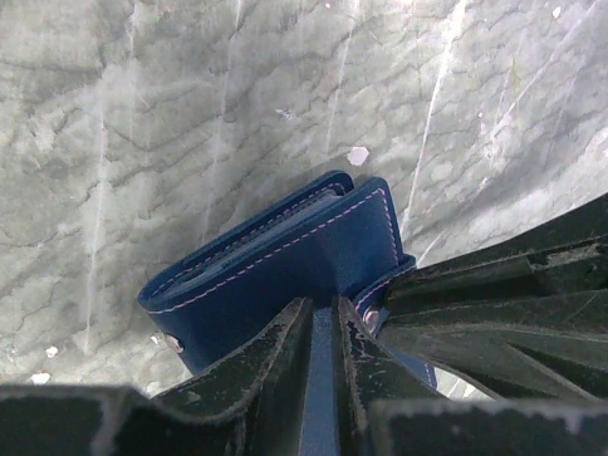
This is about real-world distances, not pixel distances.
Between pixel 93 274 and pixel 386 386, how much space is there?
87 mm

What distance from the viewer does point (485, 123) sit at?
0.600 feet

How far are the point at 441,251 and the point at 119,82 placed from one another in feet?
0.441

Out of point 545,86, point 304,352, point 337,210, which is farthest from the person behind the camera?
point 545,86

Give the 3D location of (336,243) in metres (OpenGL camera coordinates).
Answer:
(0.010, -0.005, -0.148)

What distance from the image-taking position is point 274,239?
0.457 feet

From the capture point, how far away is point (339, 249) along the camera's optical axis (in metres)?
0.149

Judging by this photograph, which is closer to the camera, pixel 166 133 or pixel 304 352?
pixel 304 352

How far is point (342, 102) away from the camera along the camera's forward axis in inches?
5.86

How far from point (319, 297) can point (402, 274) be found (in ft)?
0.096

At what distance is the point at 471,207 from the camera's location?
0.197 metres

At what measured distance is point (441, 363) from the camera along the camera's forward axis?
0.494 ft

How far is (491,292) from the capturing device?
0.146 m

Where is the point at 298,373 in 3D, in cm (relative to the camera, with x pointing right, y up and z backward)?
(-0.1, -2.6, -8.6)

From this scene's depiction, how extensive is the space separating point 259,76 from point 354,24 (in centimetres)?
3.3

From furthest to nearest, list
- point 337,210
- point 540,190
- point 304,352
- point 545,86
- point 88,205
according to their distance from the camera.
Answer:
1. point 540,190
2. point 545,86
3. point 337,210
4. point 88,205
5. point 304,352

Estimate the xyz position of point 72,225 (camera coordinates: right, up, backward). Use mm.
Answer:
(-57, 1, -125)

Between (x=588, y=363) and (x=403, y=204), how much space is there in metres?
0.079

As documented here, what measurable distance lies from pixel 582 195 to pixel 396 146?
12.9 centimetres

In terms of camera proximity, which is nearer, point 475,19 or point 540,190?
point 475,19

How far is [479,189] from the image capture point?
19.5 cm

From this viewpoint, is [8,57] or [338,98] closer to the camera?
[8,57]

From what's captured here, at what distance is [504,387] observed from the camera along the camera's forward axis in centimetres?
14.8
